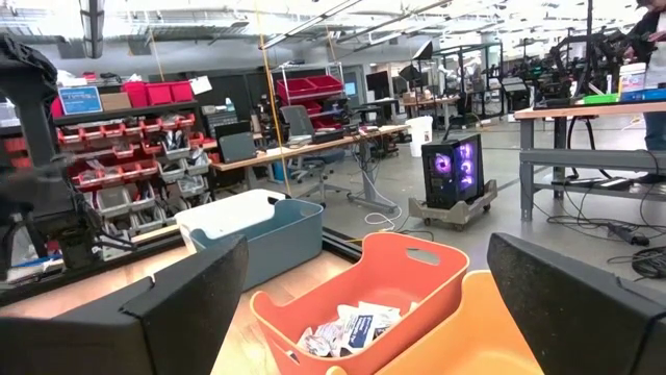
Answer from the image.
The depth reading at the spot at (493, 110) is 4.9 m.
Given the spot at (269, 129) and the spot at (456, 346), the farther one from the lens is the spot at (269, 129).
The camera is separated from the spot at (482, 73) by 4.8 m.
